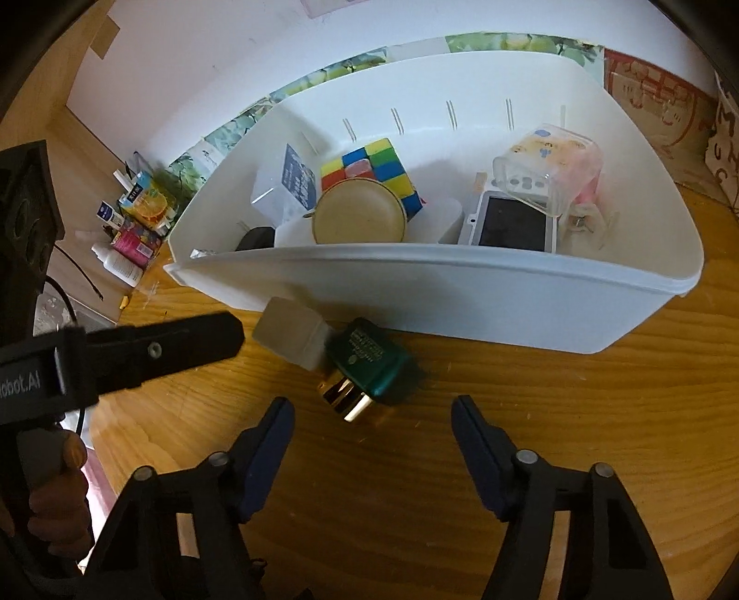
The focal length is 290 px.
estimated 3D distance, point (372,187) to point (330,166):
2.6 inches.
3D distance between point (272,545) and point (398,391):
5.5 inches.
point (418,445) observed depth:
5.5 inches.
